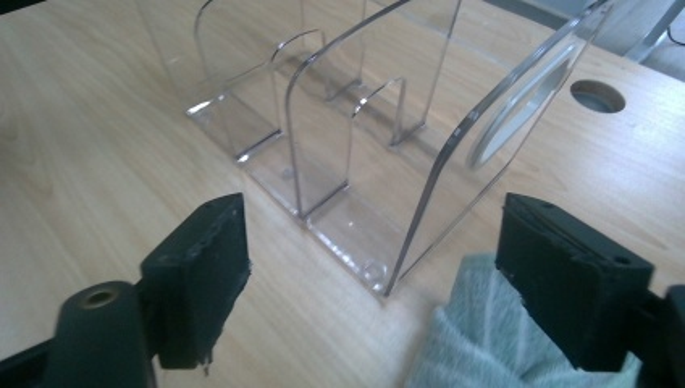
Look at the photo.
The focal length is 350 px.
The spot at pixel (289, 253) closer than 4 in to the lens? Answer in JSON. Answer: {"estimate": false}
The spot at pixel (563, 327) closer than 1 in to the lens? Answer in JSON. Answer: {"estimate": false}
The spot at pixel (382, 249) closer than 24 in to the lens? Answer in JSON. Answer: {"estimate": true}
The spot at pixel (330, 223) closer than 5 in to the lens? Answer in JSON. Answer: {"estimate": false}
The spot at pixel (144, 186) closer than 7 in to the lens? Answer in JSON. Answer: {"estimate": false}
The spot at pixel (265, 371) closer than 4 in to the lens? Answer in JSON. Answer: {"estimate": false}
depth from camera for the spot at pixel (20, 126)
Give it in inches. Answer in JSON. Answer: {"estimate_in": 11.9}
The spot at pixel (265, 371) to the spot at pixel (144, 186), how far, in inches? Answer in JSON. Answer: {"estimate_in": 6.6}
